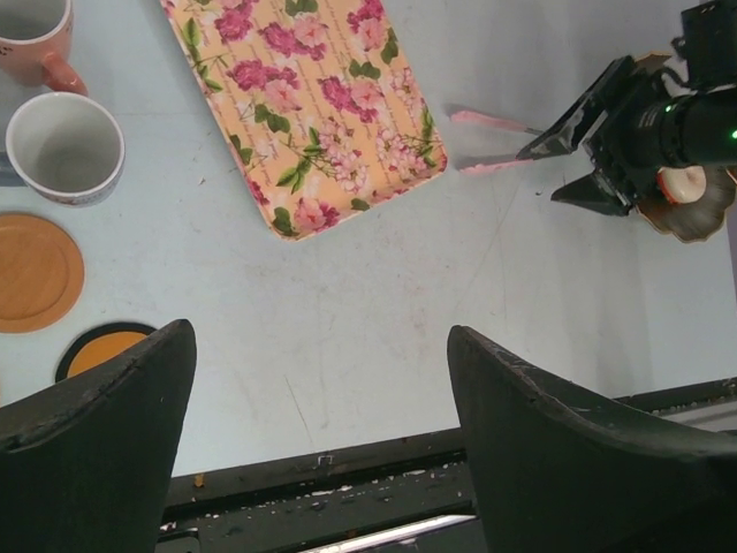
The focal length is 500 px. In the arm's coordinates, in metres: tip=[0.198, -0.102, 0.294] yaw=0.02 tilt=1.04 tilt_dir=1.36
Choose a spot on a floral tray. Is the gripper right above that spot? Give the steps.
Floral tray: pixel (298, 63)
Spot straight below the gripper: (193, 334)
Gap right in the picture: about 0.090 m
Gap up in the picture: about 0.256 m
Picture right, in the arm's axes = (cos(yaw), sin(yaw)) = (cos(0.02), sin(0.02)) = (1.000, 0.020)
Picture up, in the arm's axes = (-sin(yaw), cos(yaw)) = (-0.020, 1.000)
Move = gap right * picture right + gap up * picture up = 0.090 * (1.000, 0.020) + 0.256 * (-0.020, 1.000) = (0.085, 0.258) m
New position = tip + move = (0.198, -0.102) + (0.085, 0.258) = (0.283, 0.156) m
Distance to move = sqrt(0.085^2 + 0.258^2) = 0.272 m
Lined up (within 0.02 m)? 0.272 >= 0.02, so no
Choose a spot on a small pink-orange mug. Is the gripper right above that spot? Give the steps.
Small pink-orange mug: pixel (38, 51)
Spot straight below the gripper: (193, 334)
Gap right in the picture: about -0.114 m
Gap up in the picture: about 0.183 m
Picture right, in the arm's axes = (cos(yaw), sin(yaw)) = (cos(0.02), sin(0.02)) = (1.000, 0.020)
Picture up, in the arm's axes = (-sin(yaw), cos(yaw)) = (-0.020, 1.000)
Move = gap right * picture right + gap up * picture up = -0.114 * (1.000, 0.020) + 0.183 * (-0.020, 1.000) = (-0.118, 0.181) m
New position = tip + move = (0.198, -0.102) + (-0.118, 0.181) = (0.080, 0.079) m
Distance to move = sqrt((-0.118)^2 + 0.181^2) = 0.216 m
Lined up (within 0.02 m)? 0.216 >= 0.02, so no
